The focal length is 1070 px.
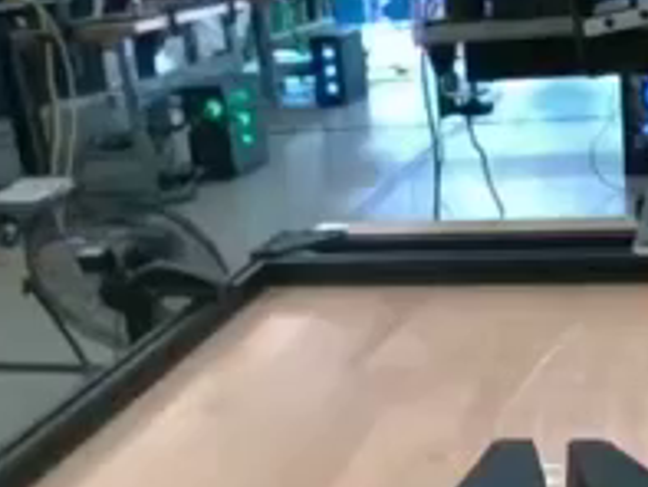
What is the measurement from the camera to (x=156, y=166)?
4887 millimetres

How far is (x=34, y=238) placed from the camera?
2.969 m

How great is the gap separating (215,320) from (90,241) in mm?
2144

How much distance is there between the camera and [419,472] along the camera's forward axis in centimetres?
51.2

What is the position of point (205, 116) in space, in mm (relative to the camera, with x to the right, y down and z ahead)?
(-511, -559, 4856)

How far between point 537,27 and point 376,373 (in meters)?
0.638

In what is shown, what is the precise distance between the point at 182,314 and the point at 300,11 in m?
4.604

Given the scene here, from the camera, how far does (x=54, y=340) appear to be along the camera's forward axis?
10.745 ft

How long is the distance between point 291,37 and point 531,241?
448.8 cm

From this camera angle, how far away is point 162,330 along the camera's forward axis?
2.334 ft

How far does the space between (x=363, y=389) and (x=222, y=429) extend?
8.6 cm

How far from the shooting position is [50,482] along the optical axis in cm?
55.6

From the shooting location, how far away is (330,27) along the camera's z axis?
5.113 meters

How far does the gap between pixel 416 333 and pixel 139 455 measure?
0.205 meters

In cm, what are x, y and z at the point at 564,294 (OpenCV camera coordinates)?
(16.7, 3.5, 72.6)

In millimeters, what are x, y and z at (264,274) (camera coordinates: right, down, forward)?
(-43, 24, 823)

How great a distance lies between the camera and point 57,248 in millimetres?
2840

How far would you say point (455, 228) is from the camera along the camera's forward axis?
87.7 centimetres
